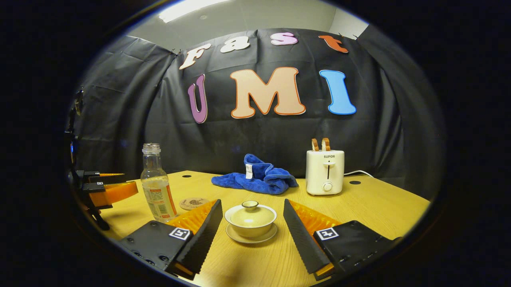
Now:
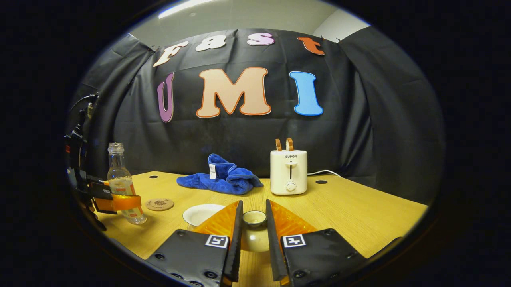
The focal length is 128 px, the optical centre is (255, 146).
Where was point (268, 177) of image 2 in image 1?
[303, 177]
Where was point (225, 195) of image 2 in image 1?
[261, 194]
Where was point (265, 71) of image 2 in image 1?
[295, 70]
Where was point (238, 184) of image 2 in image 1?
[275, 184]
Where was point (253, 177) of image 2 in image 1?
[290, 177]
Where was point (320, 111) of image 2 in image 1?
[353, 109]
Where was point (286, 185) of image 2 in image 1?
[322, 185]
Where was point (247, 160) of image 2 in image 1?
[282, 160]
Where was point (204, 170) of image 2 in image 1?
[240, 170]
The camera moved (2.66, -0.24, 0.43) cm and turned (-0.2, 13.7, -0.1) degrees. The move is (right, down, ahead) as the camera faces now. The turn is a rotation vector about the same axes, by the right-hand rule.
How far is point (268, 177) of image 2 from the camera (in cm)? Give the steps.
In image 1: (303, 177)
Lens distortion: too large to triangulate
Depth by eye ≈ 68.5 cm
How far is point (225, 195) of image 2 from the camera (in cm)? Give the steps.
In image 1: (261, 194)
Lens distortion: too large to triangulate
Depth by eye ≈ 43.7 cm
